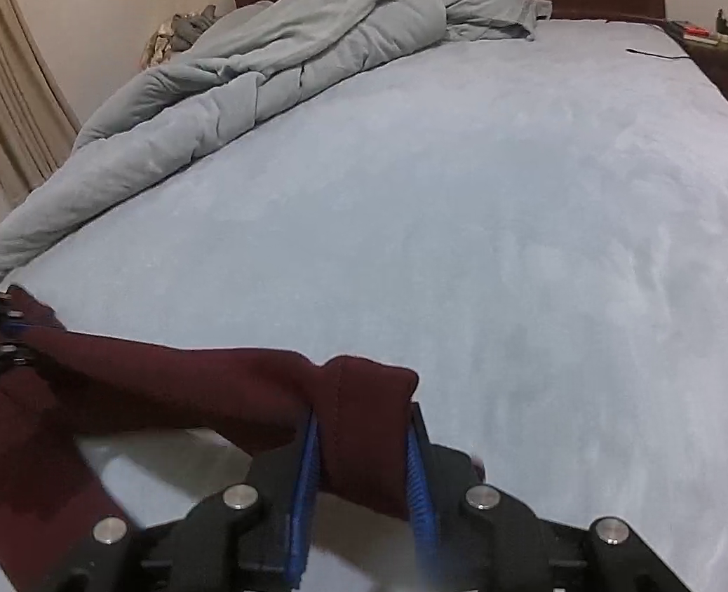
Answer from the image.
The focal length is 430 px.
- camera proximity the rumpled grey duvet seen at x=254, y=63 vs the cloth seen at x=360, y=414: the cloth
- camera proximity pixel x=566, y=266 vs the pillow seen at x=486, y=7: pixel x=566, y=266
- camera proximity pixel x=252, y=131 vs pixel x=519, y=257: pixel x=519, y=257
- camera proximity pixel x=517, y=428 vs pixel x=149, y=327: pixel x=517, y=428
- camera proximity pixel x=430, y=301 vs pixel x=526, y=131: pixel x=430, y=301
